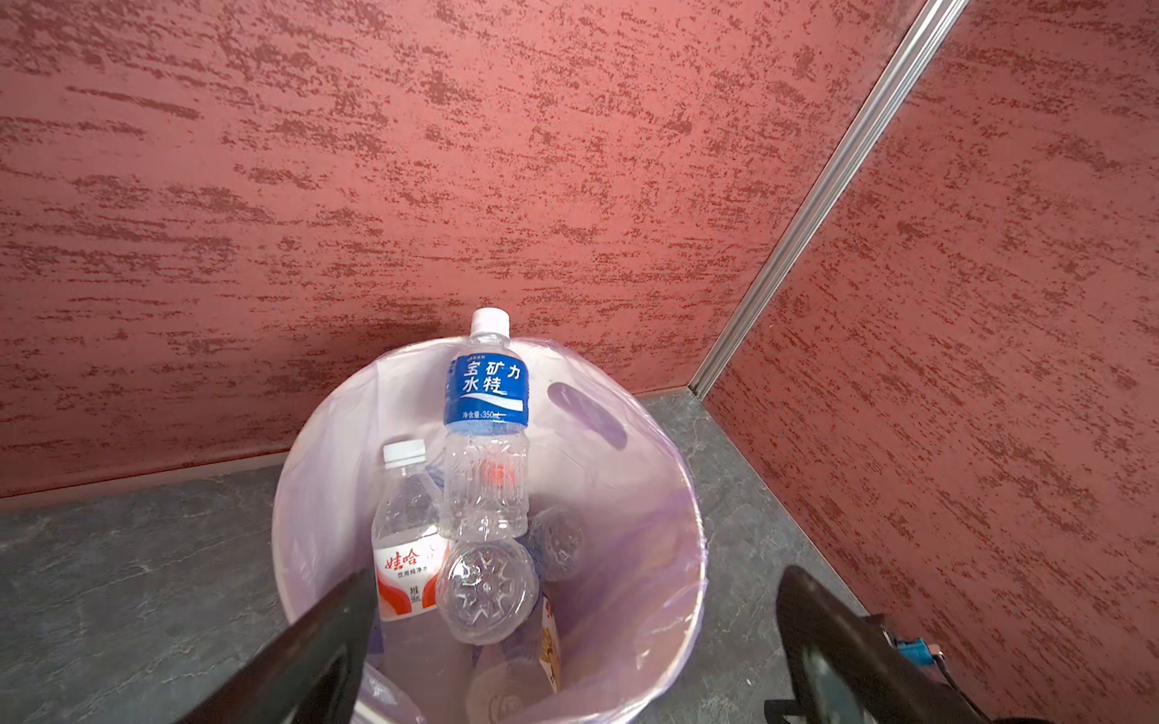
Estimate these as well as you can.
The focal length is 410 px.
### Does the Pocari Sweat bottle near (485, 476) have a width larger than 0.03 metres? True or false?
true

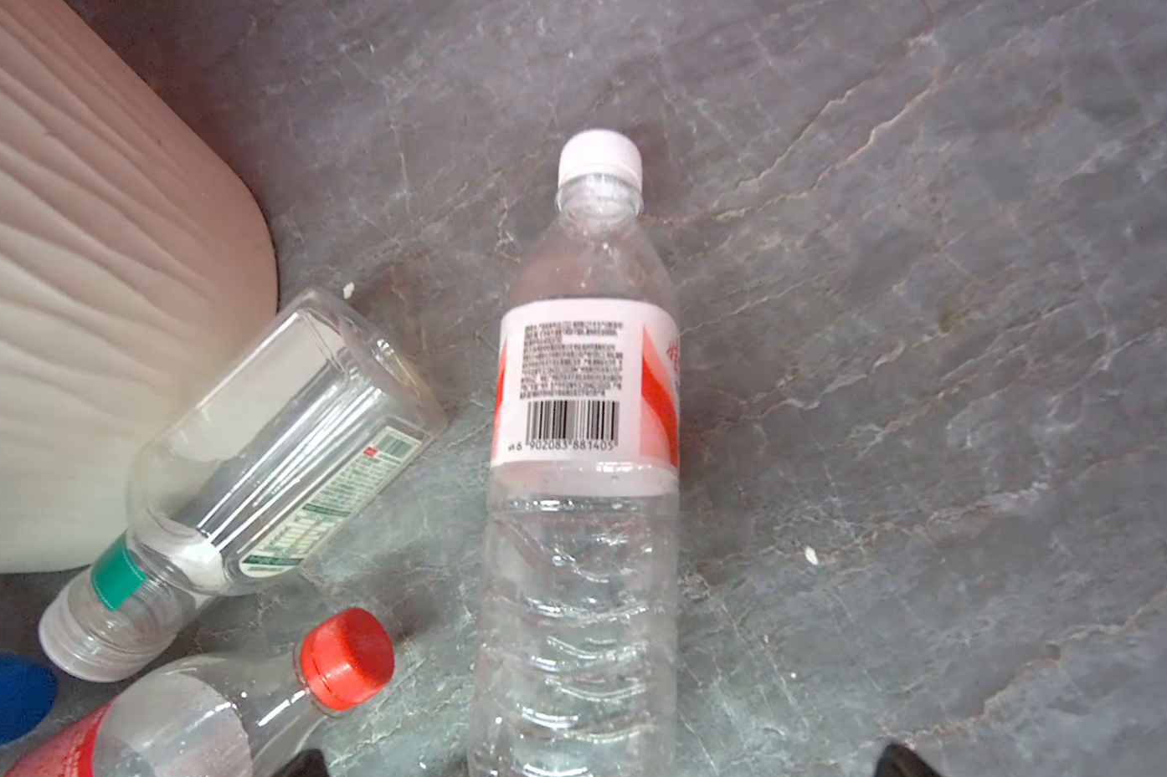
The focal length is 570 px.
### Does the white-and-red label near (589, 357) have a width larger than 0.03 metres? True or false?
true

